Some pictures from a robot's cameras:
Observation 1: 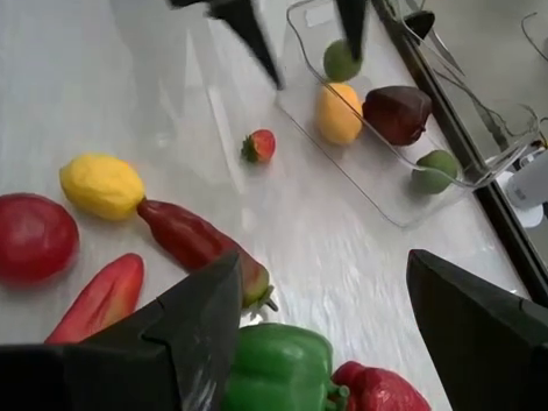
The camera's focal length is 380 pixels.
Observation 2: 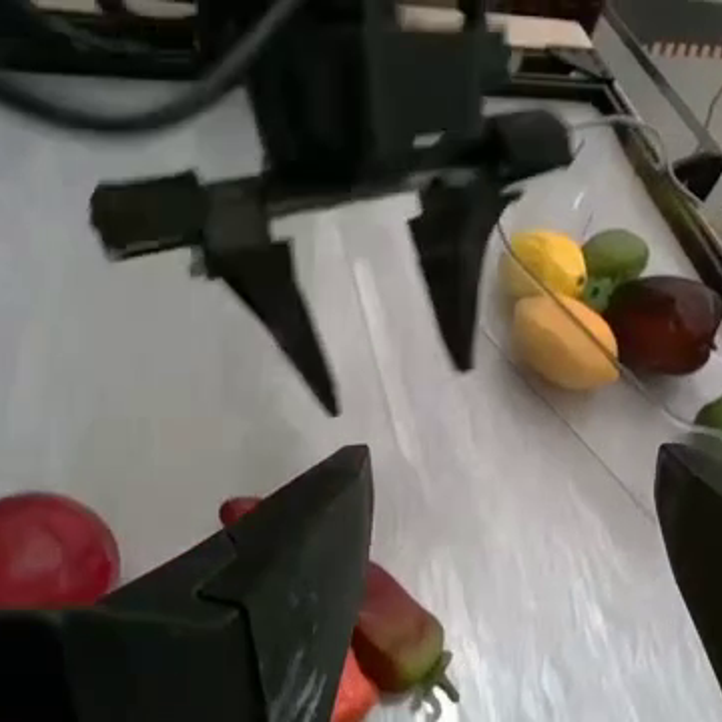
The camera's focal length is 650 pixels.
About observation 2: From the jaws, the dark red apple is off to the right as seen in the photo.
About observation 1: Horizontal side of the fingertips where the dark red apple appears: left
